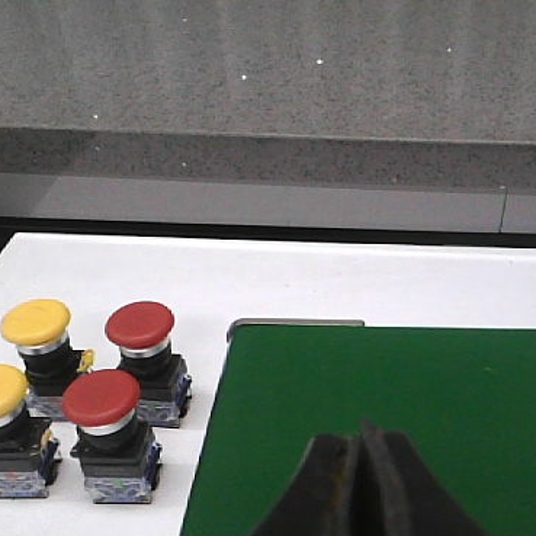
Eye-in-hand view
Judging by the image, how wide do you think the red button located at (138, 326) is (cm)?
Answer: 3.7cm
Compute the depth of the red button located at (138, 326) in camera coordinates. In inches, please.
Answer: 15.9in
